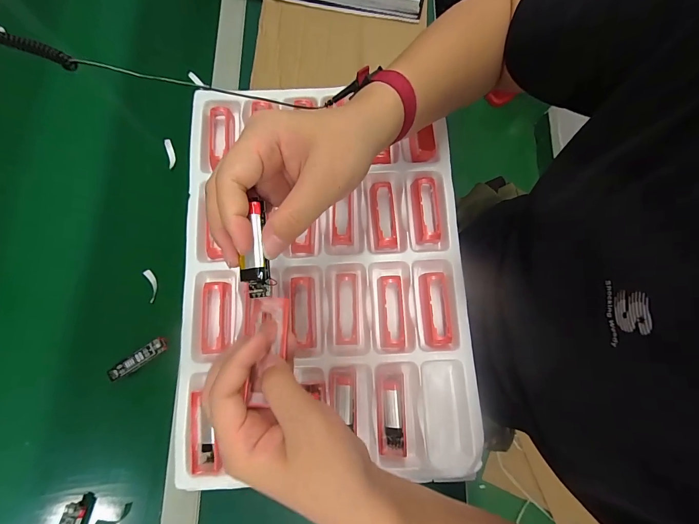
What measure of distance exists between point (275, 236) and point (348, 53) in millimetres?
431

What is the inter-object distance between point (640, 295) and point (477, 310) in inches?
7.76

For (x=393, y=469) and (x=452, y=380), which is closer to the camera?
(x=393, y=469)

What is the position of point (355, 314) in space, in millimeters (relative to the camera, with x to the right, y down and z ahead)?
(7, 60, 364)

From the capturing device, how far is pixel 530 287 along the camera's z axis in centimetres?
36.2

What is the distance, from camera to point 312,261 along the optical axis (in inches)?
14.51

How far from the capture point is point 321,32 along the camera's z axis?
0.49 m

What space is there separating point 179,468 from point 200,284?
186 mm

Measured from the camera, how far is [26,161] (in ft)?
1.52

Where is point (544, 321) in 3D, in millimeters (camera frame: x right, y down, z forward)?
(214, 65, 351)

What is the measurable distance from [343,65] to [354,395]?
1.577ft

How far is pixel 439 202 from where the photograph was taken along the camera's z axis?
389 millimetres

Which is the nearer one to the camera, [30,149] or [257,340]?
[257,340]

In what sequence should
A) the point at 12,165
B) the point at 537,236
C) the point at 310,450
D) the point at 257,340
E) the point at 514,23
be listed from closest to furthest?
the point at 310,450 < the point at 257,340 < the point at 514,23 < the point at 537,236 < the point at 12,165

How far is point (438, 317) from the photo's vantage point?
13.83 inches

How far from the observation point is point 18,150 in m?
0.46

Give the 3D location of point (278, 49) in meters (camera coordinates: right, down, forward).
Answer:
(-0.108, -0.321, 0.485)

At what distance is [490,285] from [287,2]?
20.72 inches

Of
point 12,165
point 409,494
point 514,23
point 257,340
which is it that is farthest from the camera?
point 12,165

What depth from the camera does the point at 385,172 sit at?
1.283 ft

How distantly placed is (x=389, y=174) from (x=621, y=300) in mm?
257

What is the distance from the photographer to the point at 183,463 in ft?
1.05

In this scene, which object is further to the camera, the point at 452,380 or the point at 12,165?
the point at 12,165
